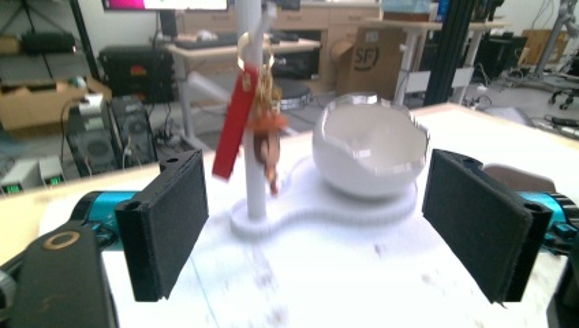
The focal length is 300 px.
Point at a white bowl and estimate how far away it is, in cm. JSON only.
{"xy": [372, 145], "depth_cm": 40.3}
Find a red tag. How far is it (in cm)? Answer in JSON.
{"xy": [234, 123], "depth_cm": 24.8}
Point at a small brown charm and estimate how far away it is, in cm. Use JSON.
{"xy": [269, 137], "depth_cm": 24.5}
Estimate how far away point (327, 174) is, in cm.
34.2
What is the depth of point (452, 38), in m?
1.313
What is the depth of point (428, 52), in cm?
229.6
